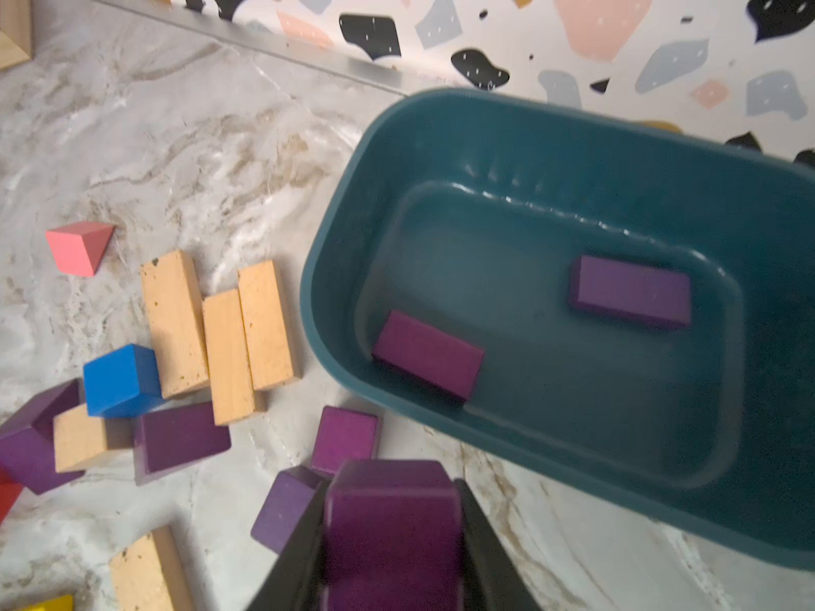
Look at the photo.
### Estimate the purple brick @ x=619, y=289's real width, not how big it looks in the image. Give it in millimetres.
31

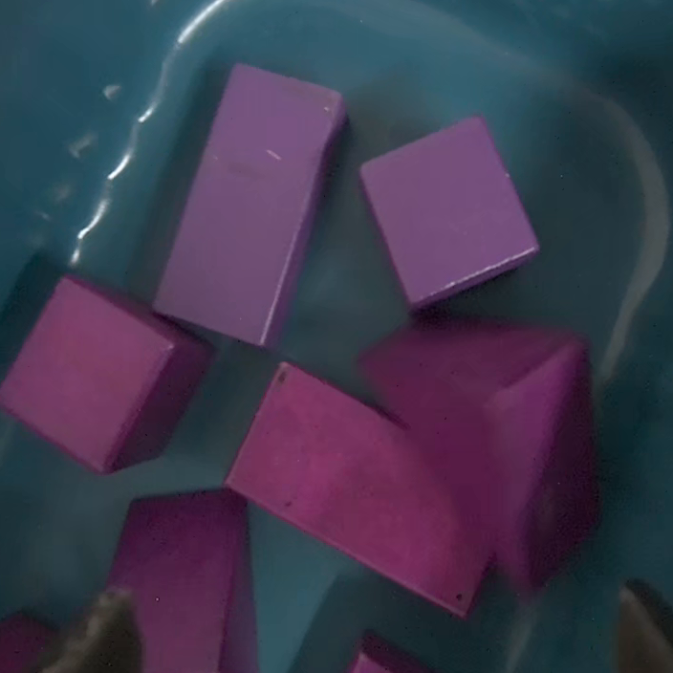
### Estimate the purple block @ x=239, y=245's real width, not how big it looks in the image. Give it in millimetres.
28

